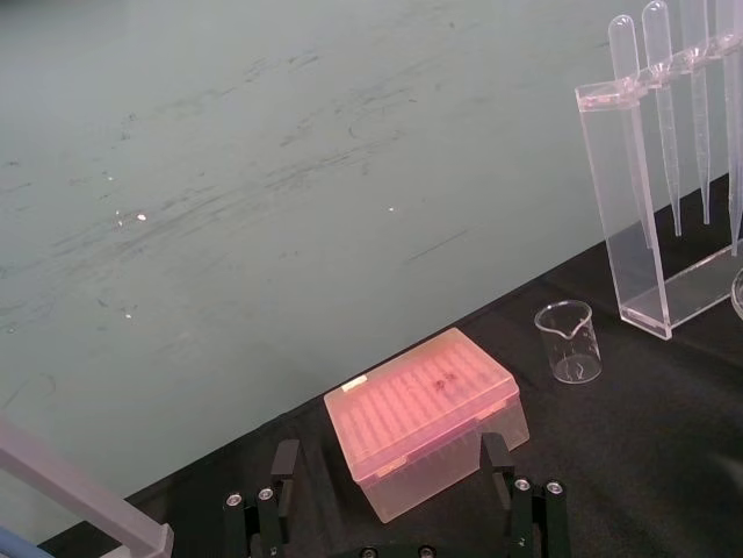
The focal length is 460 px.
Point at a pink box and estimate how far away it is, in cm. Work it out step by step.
Pixel: (424, 413)
Endpoints: (347, 463), (512, 375)
Size in pixels = √((512 - 347)² + (463 - 375)²) = 187 px
Real size ≈ 12.0 cm
Depth = focal length · real size / size in pixels = 460 · 12.0 / 187 = 29.5 cm
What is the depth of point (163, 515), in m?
0.42
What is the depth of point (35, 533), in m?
0.68
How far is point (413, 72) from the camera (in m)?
0.63
